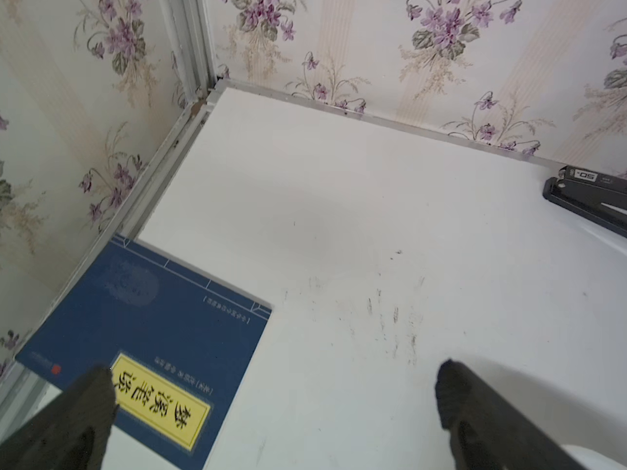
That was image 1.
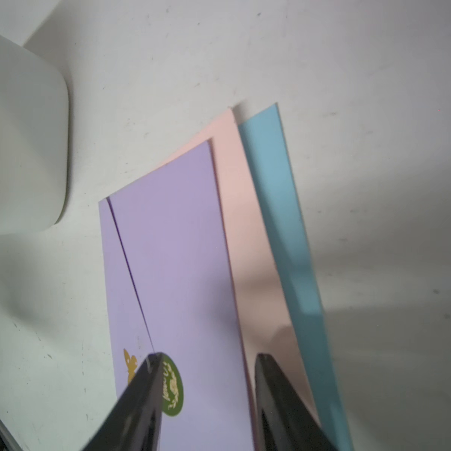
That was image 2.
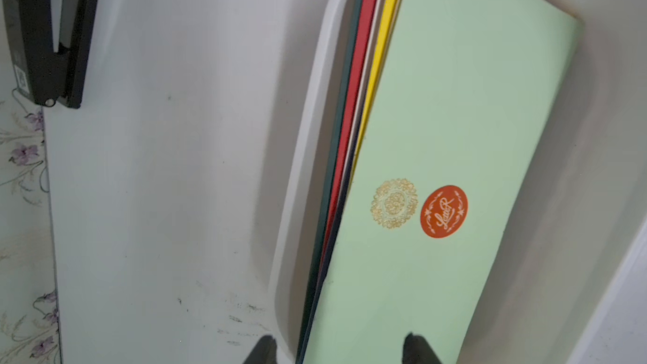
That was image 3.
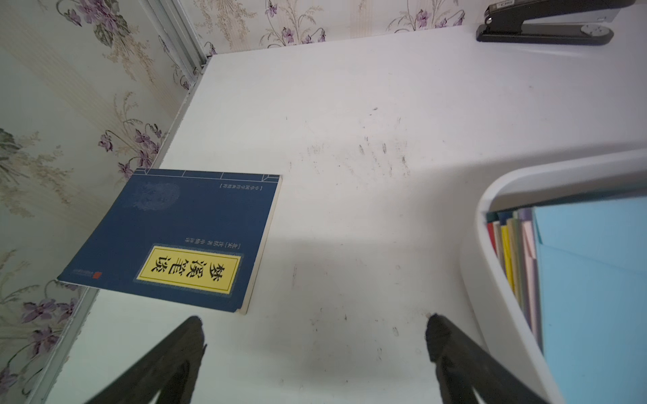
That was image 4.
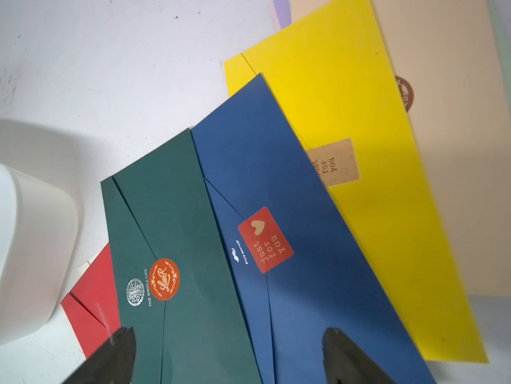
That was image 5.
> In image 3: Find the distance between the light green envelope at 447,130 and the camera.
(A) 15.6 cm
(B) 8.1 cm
(A)
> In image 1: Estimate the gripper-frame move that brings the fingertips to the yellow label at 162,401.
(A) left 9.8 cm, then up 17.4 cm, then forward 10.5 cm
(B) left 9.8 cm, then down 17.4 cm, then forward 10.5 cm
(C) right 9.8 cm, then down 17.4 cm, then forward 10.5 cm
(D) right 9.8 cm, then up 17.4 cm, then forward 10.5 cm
(B)
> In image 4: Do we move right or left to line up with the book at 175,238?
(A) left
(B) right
(A)
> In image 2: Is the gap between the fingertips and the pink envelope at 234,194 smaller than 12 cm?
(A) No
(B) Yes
(B)
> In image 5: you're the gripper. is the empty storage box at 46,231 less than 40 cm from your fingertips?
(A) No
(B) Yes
(B)
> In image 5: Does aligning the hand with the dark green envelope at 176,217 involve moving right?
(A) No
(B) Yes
(A)
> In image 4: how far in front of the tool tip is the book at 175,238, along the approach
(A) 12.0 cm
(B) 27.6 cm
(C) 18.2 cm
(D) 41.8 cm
(A)
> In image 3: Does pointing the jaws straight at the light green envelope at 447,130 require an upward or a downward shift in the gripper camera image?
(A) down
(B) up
(B)
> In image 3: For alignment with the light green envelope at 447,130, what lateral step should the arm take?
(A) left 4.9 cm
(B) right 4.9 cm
(B)
